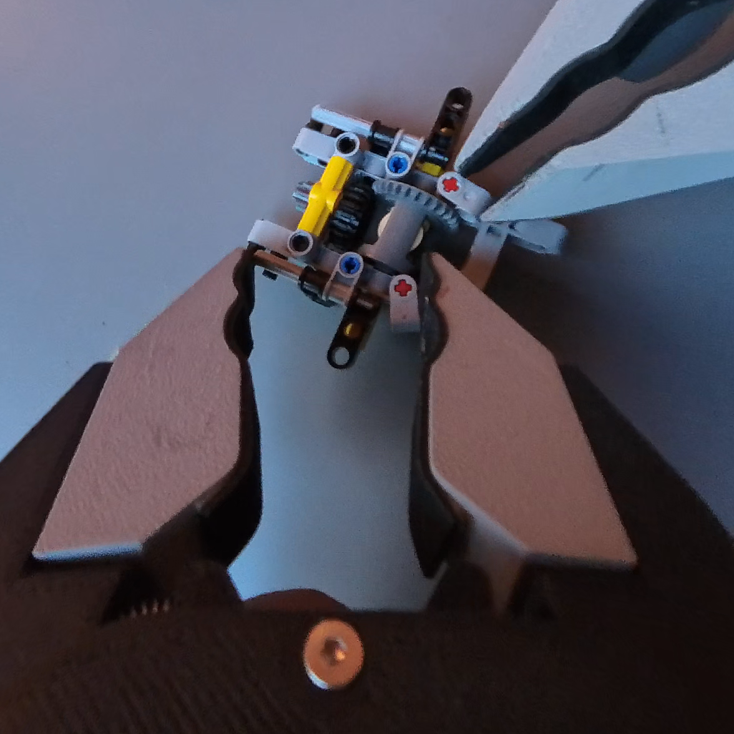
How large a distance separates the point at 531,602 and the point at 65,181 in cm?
18.6

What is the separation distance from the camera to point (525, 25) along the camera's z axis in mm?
166

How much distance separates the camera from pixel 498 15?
0.166m

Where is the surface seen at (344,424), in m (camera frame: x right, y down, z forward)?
(-0.008, 0.017, 0.162)

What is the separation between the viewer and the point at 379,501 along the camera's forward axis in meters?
0.161

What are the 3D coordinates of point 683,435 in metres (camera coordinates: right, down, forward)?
(0.094, 0.019, 0.160)

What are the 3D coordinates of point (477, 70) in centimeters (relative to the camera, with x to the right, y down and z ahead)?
(3.8, -10.4, 16.6)

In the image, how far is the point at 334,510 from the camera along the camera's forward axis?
0.527ft

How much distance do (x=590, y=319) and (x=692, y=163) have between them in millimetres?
67

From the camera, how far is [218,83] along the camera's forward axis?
0.167m

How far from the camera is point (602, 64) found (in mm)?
109

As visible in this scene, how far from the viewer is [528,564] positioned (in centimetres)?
6.7

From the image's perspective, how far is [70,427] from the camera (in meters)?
0.079

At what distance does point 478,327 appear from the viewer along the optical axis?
102mm

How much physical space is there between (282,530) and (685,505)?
11.5 cm
